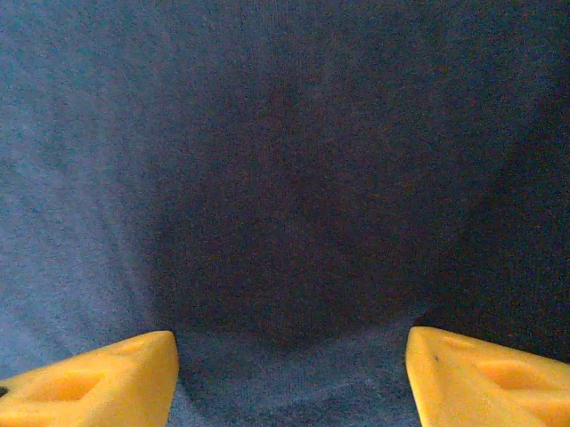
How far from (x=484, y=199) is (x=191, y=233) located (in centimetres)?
7.7

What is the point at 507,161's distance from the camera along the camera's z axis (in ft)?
0.28

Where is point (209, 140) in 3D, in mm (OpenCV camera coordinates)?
(-20, -19, 88)

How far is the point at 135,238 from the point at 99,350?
0.03 meters

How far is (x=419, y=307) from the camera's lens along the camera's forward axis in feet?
0.31

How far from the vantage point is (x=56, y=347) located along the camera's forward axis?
10.2cm

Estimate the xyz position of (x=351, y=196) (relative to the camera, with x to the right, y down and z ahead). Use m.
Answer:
(0.016, -0.004, 0.087)

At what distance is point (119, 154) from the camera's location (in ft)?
0.30

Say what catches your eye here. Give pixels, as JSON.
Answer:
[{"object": "navy t-shirt", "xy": [285, 160]}]

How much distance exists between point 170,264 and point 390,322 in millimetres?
63

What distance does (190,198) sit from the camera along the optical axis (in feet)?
0.30

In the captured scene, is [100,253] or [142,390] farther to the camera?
[100,253]

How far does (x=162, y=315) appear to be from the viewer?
10.2 centimetres

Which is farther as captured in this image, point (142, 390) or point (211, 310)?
point (211, 310)

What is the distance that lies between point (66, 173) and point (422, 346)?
0.10 metres

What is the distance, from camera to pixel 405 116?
0.08 meters

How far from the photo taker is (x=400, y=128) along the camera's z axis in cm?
8.3
